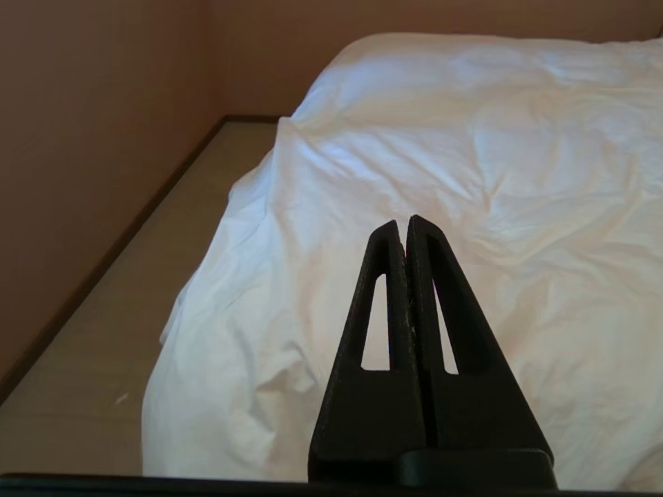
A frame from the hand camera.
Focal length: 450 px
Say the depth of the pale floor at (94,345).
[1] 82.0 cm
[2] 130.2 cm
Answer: 2
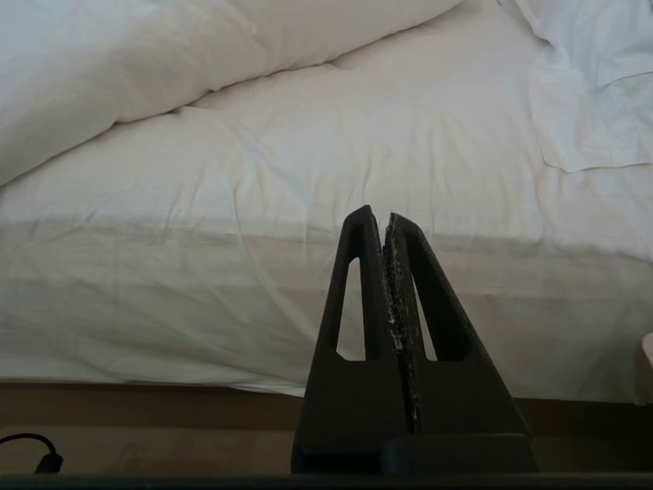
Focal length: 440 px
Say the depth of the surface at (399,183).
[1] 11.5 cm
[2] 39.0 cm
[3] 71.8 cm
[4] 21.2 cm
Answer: 2
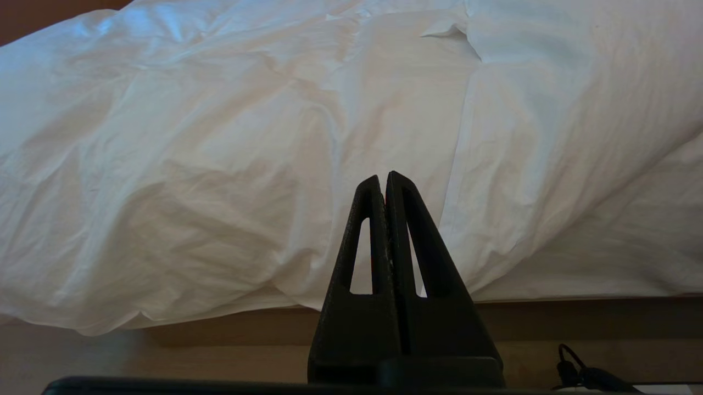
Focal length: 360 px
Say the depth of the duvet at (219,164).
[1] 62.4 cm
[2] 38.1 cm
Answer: 2
